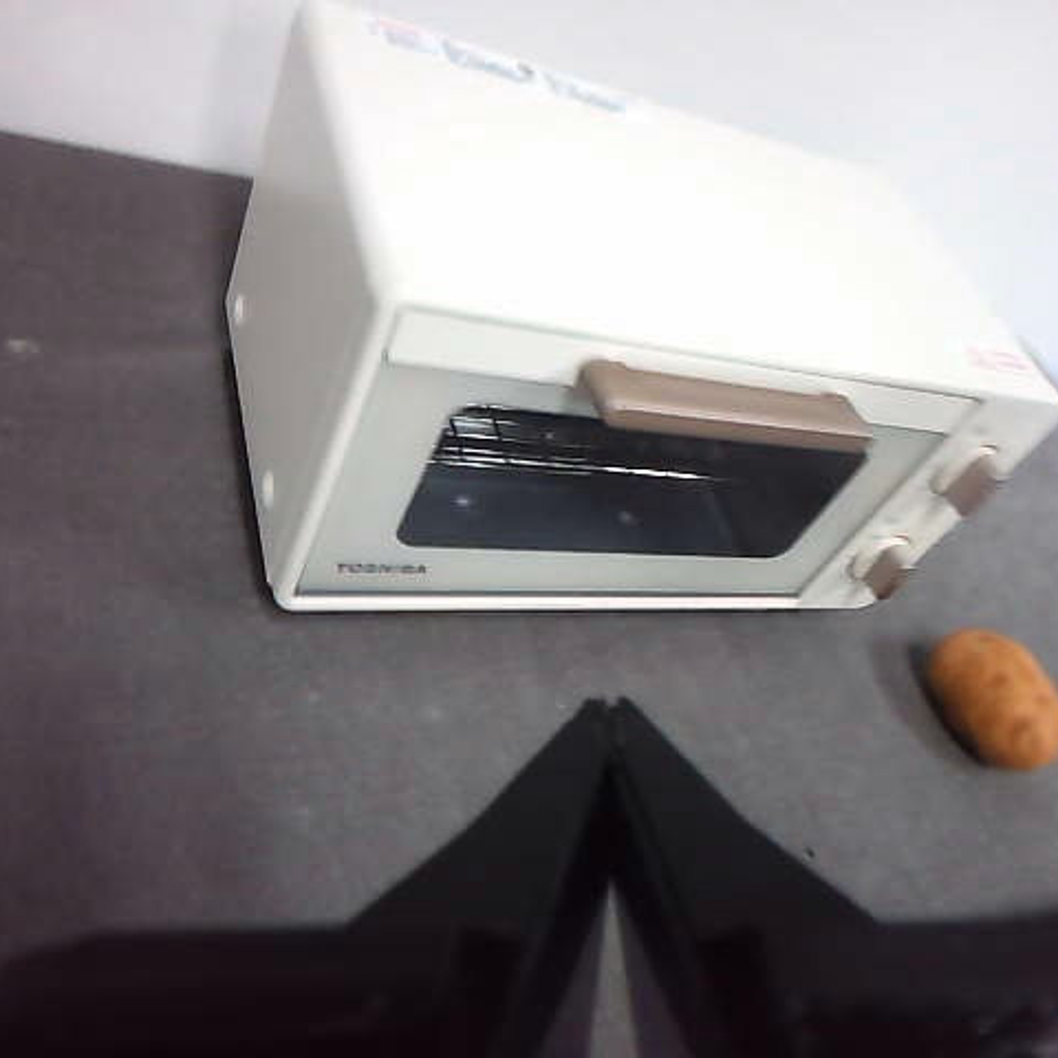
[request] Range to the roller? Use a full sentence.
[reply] I don't see the roller anywhere in the frame.
[request] Locate the oven and estimate the distance from the camera (cm).
[reply] x=613, y=375, 36.8 cm
[request] Please check if the potato's width goes beyond 3 cm. (yes/no)
[reply] Yes.
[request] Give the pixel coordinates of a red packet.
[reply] I don't see a red packet.
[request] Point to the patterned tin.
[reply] I can't tell, because I don't see any patterned tin.
